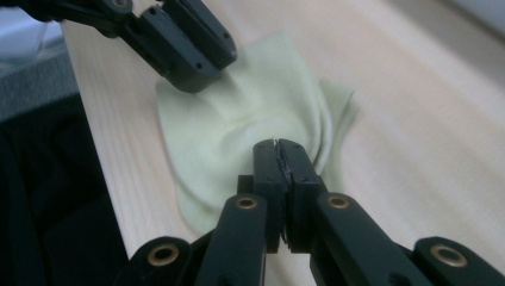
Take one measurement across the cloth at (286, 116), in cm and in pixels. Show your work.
Real span ≈ 10.7 cm
Endpoints: (168, 157), (351, 95)
Span in pixels = √((351 - 168)² + (157 - 95)²) = 193 px
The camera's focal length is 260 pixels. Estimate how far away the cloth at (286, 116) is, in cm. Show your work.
Depth = focal length × real span / span in pixels = 260 × 10.7 / 193 = 14.4 cm
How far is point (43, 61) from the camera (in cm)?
102.7
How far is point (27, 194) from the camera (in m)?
0.222
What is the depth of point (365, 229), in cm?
5.2
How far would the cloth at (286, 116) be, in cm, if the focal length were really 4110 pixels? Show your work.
Depth = focal length × real span / span in pixels = 4110 × 10.7 / 193 = 227.9 cm
